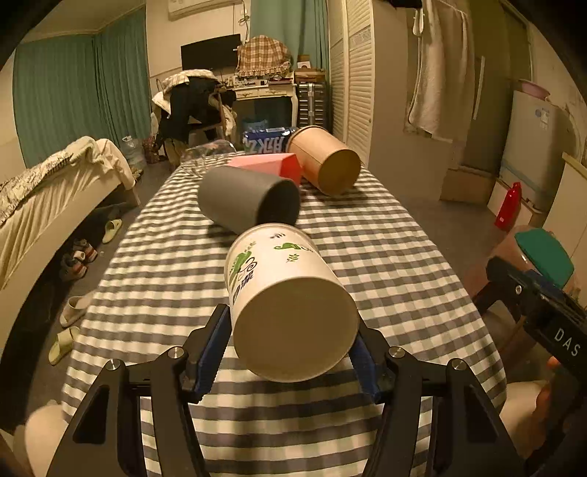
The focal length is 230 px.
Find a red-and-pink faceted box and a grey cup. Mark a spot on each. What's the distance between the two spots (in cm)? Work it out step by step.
Red-and-pink faceted box: pixel (272, 167), depth ≈ 26.1 cm
Grey cup: pixel (250, 202), depth ≈ 19.1 cm
Gap in the image plane ≈ 6.1 cm
Depth gap = 26.1 − 19.1 = 7.0 cm
Total distance = √(gap in the image plane² + depth gap²) = √(6.1² + 7.0²) = 9.3 cm
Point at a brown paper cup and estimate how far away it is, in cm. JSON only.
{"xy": [325, 165], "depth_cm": 26.9}
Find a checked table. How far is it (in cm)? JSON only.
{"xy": [385, 250], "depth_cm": 22.2}
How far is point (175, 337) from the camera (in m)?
0.156
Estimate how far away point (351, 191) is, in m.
0.318
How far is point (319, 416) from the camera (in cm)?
11.2
